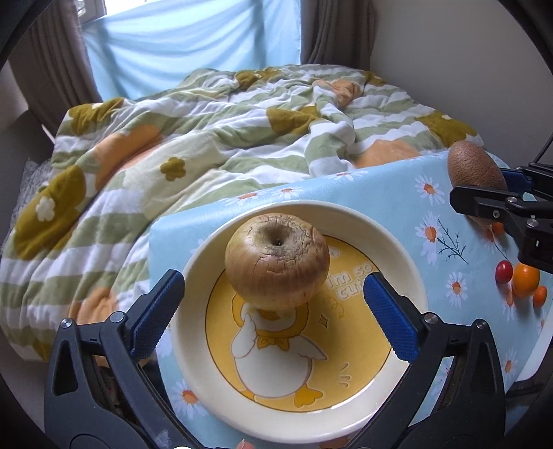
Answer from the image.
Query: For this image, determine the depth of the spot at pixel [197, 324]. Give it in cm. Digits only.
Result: 14.5
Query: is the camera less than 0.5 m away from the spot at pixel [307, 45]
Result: no
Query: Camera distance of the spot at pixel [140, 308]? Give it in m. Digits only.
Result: 0.070
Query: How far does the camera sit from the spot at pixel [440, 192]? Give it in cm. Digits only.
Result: 23.5
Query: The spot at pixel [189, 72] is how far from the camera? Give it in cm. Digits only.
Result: 100.7
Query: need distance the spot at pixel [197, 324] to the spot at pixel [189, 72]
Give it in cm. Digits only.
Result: 134.8
